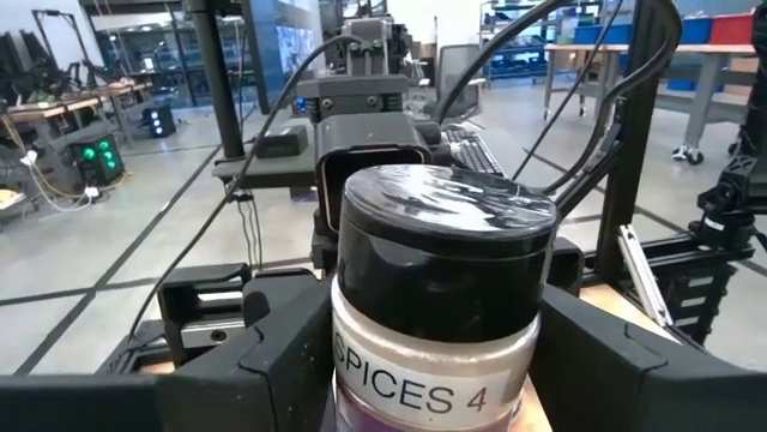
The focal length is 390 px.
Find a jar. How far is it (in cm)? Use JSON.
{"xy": [434, 299], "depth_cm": 6.9}
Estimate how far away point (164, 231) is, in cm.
290.9
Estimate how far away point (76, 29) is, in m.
4.475
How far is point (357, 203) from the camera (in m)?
0.073
